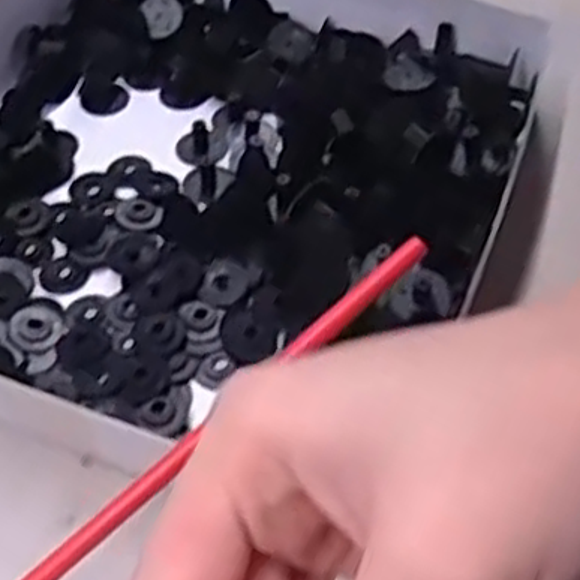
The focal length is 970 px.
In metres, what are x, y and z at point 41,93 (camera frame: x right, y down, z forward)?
(-0.100, -0.079, 0.380)

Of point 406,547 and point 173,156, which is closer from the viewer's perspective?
point 406,547

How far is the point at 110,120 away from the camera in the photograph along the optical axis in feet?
1.255

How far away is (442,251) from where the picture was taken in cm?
32.0

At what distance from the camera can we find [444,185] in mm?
329

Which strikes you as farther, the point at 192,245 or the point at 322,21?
the point at 322,21

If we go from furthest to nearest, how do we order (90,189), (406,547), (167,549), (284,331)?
(90,189), (284,331), (167,549), (406,547)

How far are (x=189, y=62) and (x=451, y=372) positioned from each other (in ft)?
0.845

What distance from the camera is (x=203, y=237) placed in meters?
0.335

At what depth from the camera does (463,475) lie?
0.488 feet

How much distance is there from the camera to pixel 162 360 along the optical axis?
30.5cm

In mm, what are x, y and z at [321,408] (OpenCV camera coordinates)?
(5, 19, 161)

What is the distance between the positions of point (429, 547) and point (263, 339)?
0.170 metres

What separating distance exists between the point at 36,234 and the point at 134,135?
0.062m

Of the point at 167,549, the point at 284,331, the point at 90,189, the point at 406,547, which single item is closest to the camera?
the point at 406,547

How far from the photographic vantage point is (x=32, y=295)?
0.327m

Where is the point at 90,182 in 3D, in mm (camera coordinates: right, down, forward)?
(-75, -41, 359)

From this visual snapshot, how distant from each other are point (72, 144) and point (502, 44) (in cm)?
17.1

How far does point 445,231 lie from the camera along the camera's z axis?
323mm

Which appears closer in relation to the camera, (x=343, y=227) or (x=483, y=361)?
(x=483, y=361)

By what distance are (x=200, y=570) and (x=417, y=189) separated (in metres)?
0.194

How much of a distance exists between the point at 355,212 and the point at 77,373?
4.19 inches

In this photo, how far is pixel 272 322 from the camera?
315 millimetres
